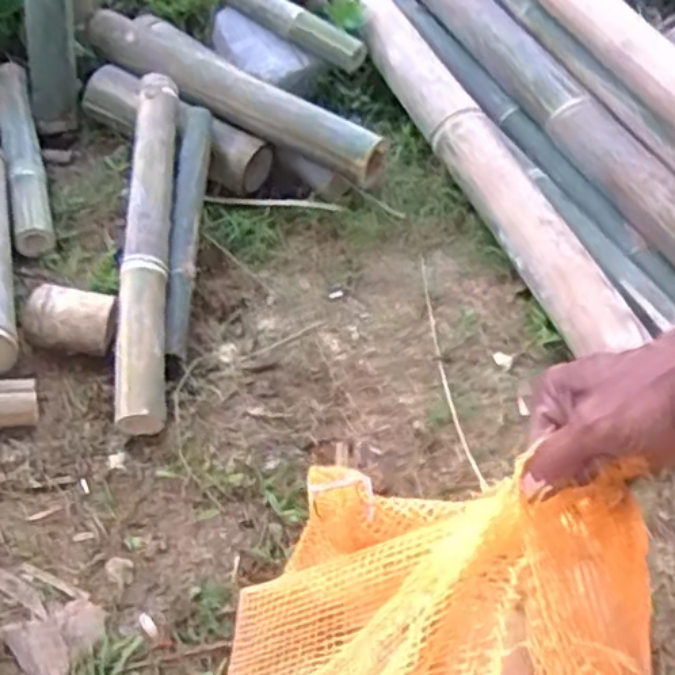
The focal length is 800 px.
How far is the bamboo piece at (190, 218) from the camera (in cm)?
106.9
